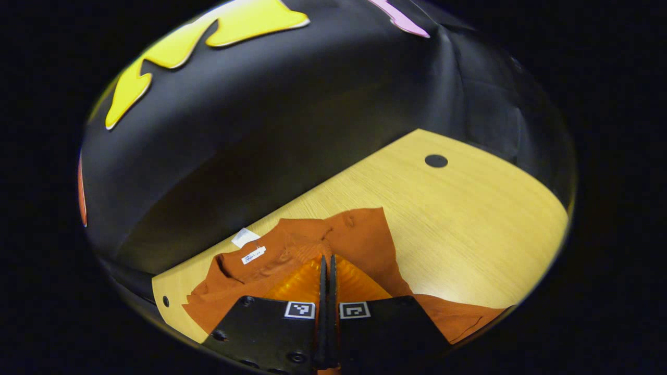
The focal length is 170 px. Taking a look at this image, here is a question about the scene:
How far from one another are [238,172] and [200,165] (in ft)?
0.217

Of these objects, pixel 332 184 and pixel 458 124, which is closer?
pixel 332 184

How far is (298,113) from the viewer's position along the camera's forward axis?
227 mm

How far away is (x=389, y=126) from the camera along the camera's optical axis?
346 mm

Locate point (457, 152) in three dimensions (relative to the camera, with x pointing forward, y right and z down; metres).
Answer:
(0.308, 0.303, -0.109)

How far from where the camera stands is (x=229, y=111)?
0.575ft

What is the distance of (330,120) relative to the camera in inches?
10.27

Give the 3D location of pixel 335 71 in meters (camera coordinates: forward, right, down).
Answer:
(0.209, 0.005, -0.229)

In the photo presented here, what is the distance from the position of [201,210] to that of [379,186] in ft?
1.103

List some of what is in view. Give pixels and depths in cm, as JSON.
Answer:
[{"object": "pale wooden table", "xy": [469, 219], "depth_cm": 19.9}, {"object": "garment", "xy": [292, 250], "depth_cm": 24.0}]

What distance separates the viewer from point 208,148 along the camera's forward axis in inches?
7.25

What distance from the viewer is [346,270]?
0.116 meters

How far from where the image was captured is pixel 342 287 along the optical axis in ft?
0.300

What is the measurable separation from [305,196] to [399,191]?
184 millimetres

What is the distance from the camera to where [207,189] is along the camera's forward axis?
0.216 m

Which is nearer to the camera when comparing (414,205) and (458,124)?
(414,205)

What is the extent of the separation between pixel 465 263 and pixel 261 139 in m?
0.366

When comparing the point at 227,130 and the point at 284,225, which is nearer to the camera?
the point at 227,130
